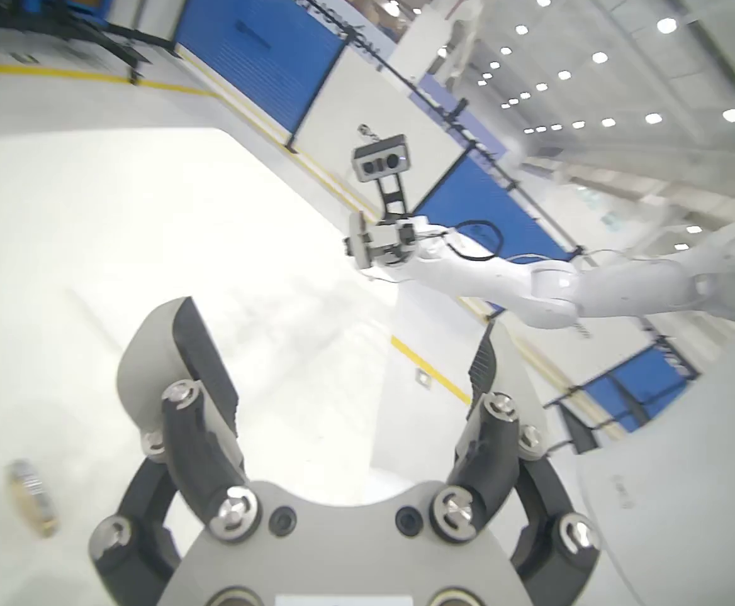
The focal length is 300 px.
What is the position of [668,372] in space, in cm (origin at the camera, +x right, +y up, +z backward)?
(272.9, -62.5, -264.7)

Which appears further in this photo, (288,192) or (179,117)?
(179,117)

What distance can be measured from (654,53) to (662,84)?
1.429 feet

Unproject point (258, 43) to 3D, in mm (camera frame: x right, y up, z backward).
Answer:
(-979, 2337, -2618)

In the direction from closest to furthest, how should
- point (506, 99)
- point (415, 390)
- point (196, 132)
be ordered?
point (196, 132) < point (415, 390) < point (506, 99)

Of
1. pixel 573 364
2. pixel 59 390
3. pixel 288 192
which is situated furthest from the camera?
pixel 573 364

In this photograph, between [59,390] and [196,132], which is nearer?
[59,390]

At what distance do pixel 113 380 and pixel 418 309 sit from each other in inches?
100.36

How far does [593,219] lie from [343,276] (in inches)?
226.82

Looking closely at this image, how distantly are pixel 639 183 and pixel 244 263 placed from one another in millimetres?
6500

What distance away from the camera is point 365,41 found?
8.290 ft

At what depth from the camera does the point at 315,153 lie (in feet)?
10.026

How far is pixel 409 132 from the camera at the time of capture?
281.9 centimetres

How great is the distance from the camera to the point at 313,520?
5.6cm

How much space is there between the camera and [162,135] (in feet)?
1.700

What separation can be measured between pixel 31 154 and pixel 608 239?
612.9 centimetres

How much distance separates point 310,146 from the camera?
3.029m

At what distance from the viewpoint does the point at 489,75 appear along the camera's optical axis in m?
5.590

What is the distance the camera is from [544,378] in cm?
371.9

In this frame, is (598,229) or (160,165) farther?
(598,229)

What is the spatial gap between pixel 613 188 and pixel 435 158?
13.159 ft

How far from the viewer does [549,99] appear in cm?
550.6

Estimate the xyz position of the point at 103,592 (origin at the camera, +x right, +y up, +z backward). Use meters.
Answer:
(-0.168, -0.185, -0.158)
